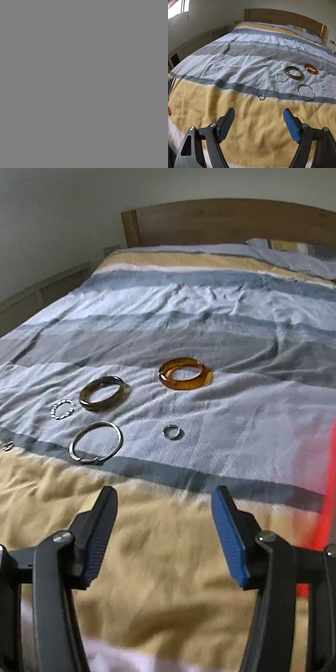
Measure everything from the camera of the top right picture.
The camera sees the point at column 301, row 32 at a depth of 105.1cm.
Between the pillow at column 305, row 32 and the point at column 317, row 64, the lens is nearest to the point at column 317, row 64.
Between the point at column 311, row 43 and the point at column 252, row 97, the object deeper in the scene is the point at column 311, row 43.
Going straight from the point at column 252, row 97 to the pillow at column 305, row 32 covers 165.6cm.
The scene depth at the point at column 226, row 118 is 8.3cm.
Along the camera's viewing axis, the point at column 321, row 64 is 34.8cm out.
By my estimate, the point at column 284, row 77 is 25.7cm from the camera.
